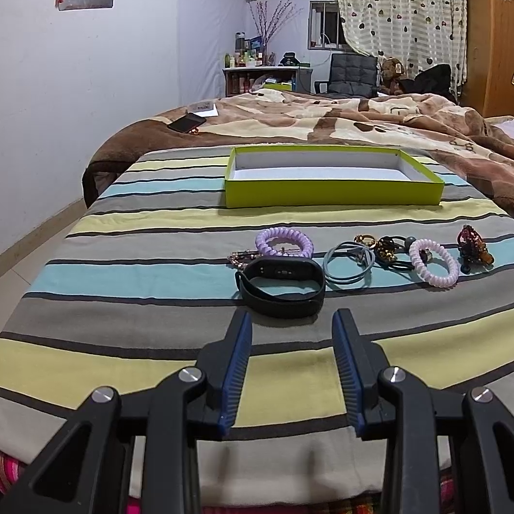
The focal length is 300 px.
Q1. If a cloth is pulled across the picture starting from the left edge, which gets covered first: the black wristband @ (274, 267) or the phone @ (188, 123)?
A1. the phone

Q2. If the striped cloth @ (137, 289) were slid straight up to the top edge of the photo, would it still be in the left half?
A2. yes

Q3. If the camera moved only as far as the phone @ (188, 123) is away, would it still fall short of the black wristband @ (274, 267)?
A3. no

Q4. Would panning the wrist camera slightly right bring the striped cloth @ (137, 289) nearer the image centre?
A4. no

